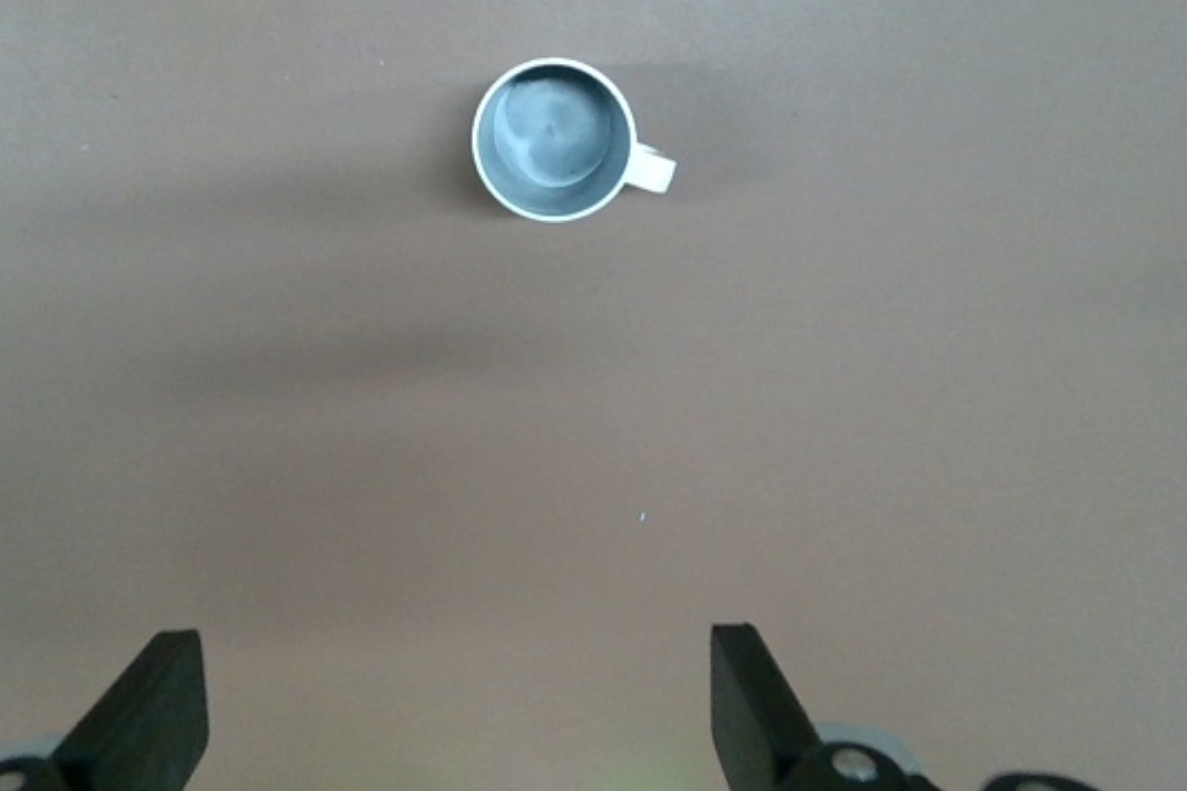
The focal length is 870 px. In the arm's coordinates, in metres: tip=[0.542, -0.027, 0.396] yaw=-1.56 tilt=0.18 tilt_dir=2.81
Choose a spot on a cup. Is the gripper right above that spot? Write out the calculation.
Cup: at (560, 150)
Going straight down, the gripper lands at: (531, 246)
Offset right in the image ≈ 0.018 m
Offset up in the image ≈ 0.059 m
Image right, in the arm's axes = (cos(yaw), sin(yaw)) = (cos(-1.56), sin(-1.56)) = (0.011, -1.000)
Image up, in the arm's axes = (-sin(yaw), cos(yaw)) = (1.000, 0.011)
Move = offset right × image right + offset up × image up = 0.018 × (0.011, -1.000) + 0.059 × (1.000, 0.011) = (0.059, -0.017) m
Goal = tip + move = (0.542, -0.027) + (0.059, -0.017) = (0.601, -0.044) m
Distance to move = √(0.059² + (-0.017)²) = 0.061 m
Lined up (within 0.02 m)? 0.061 ≥ 0.02, so no
